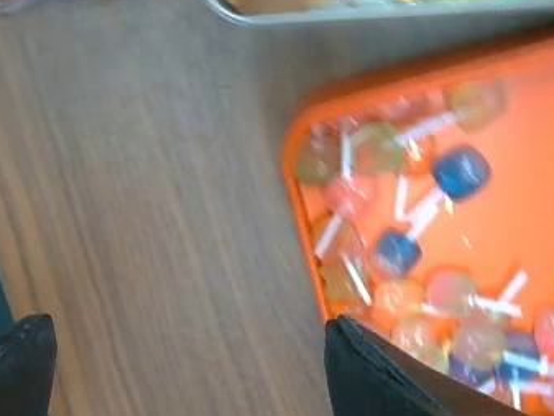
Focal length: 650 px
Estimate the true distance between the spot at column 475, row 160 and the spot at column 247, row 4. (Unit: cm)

11.7 cm or so.

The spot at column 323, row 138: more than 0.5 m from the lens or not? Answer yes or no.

no

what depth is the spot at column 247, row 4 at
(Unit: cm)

Around 26.5 cm.

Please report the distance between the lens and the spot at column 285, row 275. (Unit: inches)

The depth is 12.5 in.

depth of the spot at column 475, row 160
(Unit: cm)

Approximately 28.9 cm.

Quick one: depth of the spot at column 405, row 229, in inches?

Roughly 11.9 in from the viewpoint.

